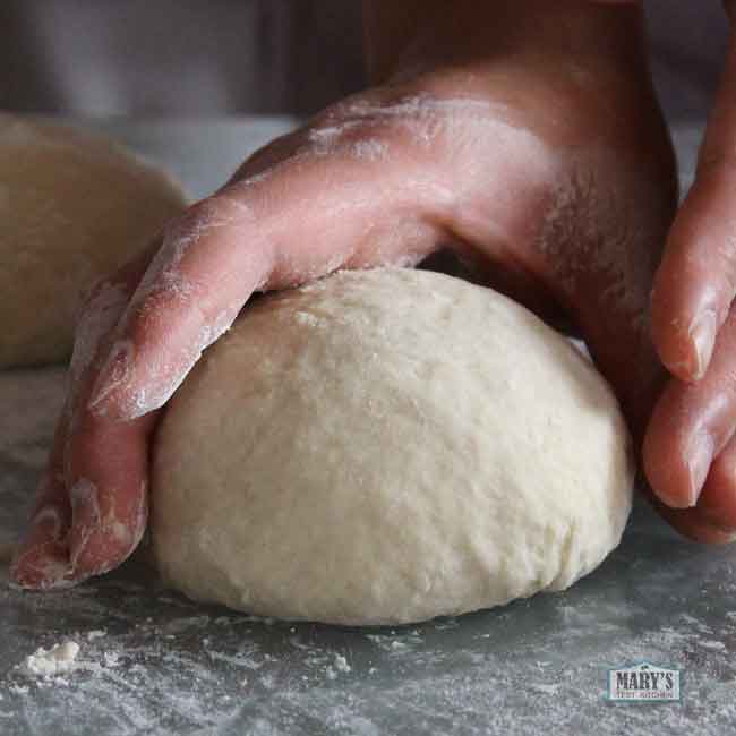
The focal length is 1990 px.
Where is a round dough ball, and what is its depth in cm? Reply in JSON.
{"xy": [386, 455], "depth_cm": 38.8}
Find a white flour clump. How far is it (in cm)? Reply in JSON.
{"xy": [52, 660], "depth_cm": 38.3}
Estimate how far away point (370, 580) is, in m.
0.38
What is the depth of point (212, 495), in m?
0.39
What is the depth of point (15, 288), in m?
0.51
